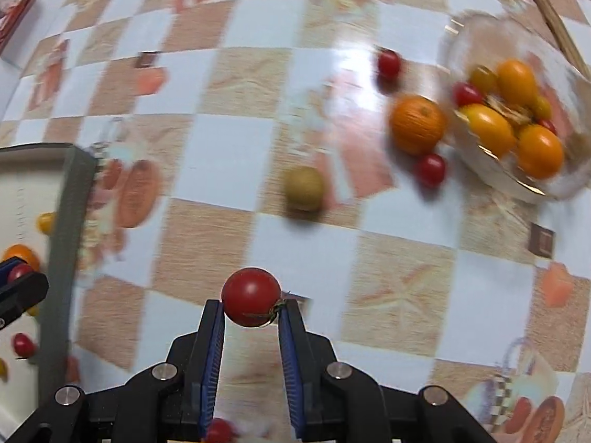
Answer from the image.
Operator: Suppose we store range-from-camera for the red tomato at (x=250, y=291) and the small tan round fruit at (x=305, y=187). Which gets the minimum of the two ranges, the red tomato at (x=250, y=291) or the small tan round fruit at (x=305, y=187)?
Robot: the red tomato
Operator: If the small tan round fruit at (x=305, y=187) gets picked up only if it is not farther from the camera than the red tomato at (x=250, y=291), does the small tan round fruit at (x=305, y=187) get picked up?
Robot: no
